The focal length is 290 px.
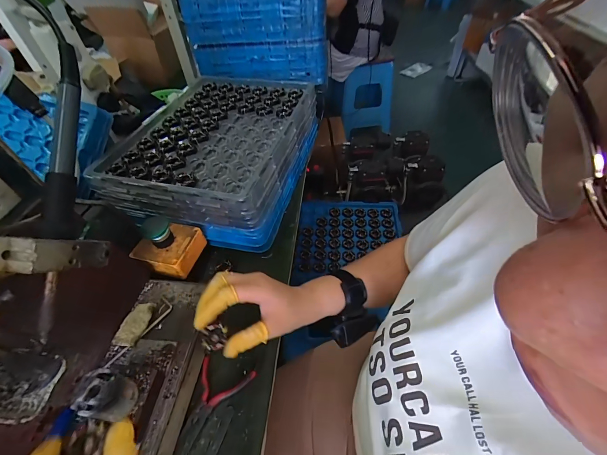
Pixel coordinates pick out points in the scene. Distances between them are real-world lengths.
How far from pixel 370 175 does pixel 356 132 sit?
1.05 meters

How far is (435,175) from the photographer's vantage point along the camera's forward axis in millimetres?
919

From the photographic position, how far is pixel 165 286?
37.5cm

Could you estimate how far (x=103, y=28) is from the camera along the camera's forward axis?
2.798ft

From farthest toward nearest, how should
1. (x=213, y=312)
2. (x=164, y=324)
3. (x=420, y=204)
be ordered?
(x=420, y=204), (x=164, y=324), (x=213, y=312)

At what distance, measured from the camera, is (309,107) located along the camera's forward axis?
57.4 centimetres

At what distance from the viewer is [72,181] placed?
199 mm

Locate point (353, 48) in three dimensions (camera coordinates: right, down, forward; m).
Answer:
(0.261, -0.926, 1.477)

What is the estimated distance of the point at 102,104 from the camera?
0.50m

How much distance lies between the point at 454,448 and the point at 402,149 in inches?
38.32

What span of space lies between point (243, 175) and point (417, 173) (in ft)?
2.22

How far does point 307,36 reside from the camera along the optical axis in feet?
2.48

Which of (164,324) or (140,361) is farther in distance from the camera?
(164,324)

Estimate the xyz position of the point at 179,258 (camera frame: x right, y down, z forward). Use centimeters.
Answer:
(-17.0, 4.2, 38.9)

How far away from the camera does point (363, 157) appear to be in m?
1.04

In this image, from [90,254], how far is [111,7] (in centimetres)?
92.5

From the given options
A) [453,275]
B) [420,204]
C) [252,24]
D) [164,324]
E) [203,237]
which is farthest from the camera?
[420,204]

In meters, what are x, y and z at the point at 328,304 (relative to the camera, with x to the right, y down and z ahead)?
(0.032, 0.101, 0.371)

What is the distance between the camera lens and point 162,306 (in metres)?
0.36

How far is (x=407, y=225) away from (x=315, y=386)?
73.2 cm

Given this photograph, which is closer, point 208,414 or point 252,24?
point 208,414

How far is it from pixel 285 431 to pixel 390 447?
26.3cm

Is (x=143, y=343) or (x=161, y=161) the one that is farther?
(x=161, y=161)
